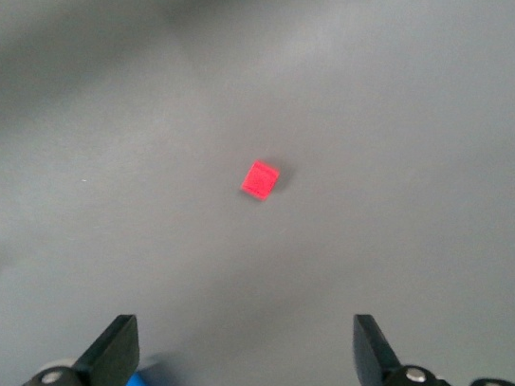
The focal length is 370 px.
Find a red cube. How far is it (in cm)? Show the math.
Pixel: (262, 179)
Edge pixels: (252, 197), (268, 164)
Size in pixels = sqrt((268 - 252)^2 + (197 - 164)^2) = 37 px
Real size: about 4.9 cm
Distance from the camera = focal length * real size / size in pixels = 370 * 4.9 / 37 = 49.0 cm
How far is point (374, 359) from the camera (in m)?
0.118
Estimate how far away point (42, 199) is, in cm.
53.0
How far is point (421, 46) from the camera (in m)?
0.467
